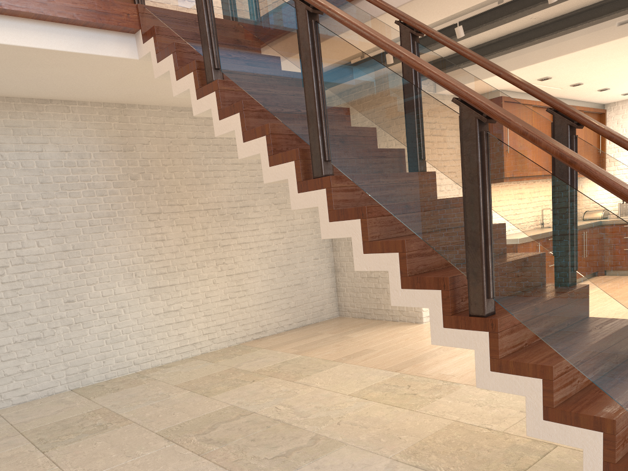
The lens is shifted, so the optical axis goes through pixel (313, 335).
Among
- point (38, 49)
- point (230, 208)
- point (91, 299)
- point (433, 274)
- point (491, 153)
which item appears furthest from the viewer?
point (230, 208)

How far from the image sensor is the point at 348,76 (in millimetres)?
2827

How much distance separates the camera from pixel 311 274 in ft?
24.9

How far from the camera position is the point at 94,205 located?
18.2 feet

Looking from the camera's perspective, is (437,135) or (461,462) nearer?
(437,135)

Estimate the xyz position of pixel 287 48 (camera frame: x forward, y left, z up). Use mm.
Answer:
(3115, 155, 1672)

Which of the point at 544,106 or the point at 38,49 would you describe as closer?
the point at 38,49

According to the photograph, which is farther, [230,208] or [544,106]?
[544,106]

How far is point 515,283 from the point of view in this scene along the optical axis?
2.38 m

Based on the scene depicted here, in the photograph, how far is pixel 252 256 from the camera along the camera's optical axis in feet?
22.7

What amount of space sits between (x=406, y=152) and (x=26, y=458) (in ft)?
10.9

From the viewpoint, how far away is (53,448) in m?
4.00

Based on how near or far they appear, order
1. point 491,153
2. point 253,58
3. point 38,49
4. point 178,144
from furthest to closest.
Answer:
point 178,144 > point 38,49 > point 253,58 > point 491,153

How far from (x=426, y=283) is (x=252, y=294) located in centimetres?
450

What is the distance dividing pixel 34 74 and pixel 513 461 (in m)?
4.68

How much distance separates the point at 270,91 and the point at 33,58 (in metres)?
2.08

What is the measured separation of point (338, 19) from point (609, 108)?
26.5 ft

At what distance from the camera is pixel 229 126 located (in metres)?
3.62

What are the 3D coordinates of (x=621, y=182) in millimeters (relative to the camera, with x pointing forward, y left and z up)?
(1992, -1146, 569)

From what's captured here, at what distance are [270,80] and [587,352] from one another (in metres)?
2.40

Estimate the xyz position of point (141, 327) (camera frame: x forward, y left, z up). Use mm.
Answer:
(6008, 1933, 83)

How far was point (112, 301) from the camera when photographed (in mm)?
5762

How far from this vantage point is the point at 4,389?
5150 mm
